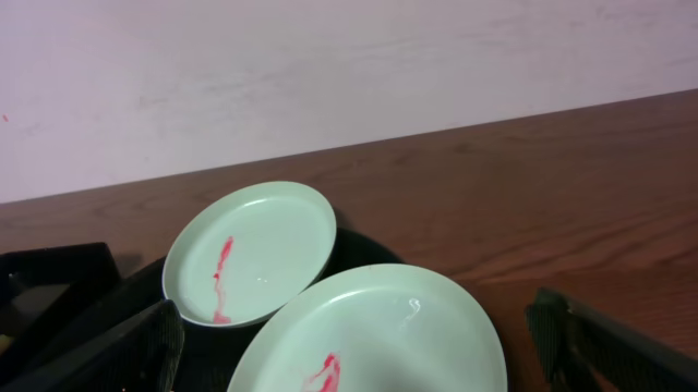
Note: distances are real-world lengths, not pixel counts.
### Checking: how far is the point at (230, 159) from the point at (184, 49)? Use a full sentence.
A straight line from the point at (230, 159) to the point at (184, 49) would be 19.0 centimeters long.

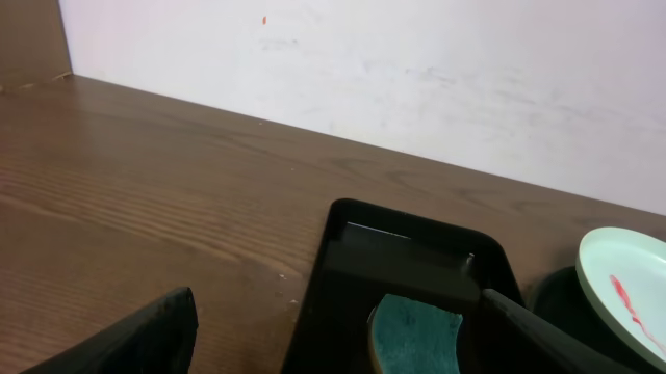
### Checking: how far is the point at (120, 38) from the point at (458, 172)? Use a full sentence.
A straight line from the point at (120, 38) to the point at (458, 172) would be 60.9 centimeters long.

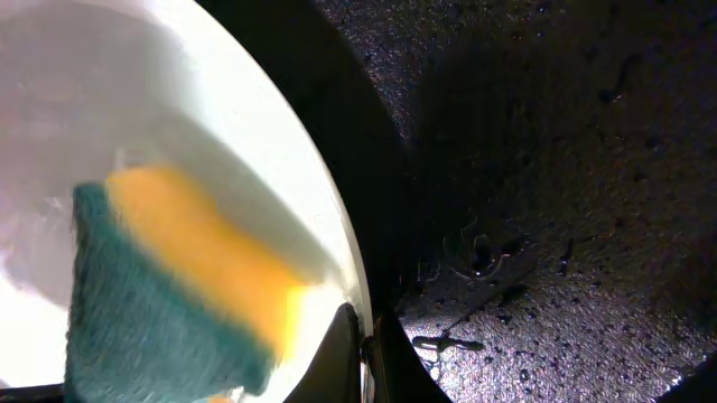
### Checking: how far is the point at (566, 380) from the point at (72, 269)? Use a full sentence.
A straight line from the point at (566, 380) to the point at (72, 269) would be 16.1 centimeters long.

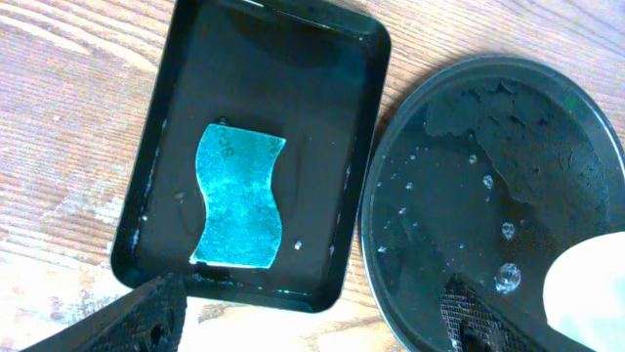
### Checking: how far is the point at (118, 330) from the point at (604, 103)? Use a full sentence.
A straight line from the point at (118, 330) to the point at (604, 103) would be 56.4 centimeters long.

